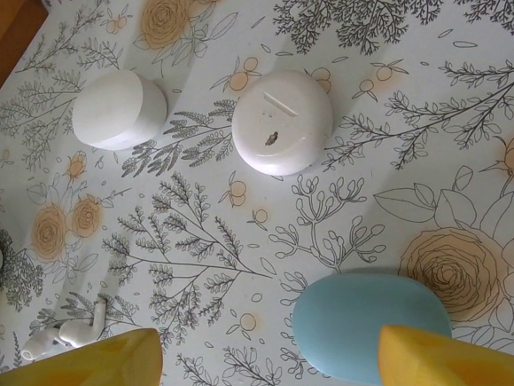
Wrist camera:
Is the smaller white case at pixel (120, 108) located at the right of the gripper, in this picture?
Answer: No
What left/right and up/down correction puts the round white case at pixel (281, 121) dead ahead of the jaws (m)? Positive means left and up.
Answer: [-0.006, 0.043]
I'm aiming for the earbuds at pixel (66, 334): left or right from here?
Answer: left
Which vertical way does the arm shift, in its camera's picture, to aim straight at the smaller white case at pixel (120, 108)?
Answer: up
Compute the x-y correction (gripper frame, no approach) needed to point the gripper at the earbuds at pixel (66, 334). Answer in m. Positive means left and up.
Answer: [0.121, -0.083]
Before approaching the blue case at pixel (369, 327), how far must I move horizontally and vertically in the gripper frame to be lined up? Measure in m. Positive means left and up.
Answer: [-0.038, -0.021]
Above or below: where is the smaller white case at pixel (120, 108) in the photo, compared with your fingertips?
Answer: Above
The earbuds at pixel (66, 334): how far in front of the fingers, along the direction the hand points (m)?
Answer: 0.089
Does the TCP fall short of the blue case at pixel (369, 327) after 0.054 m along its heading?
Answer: No
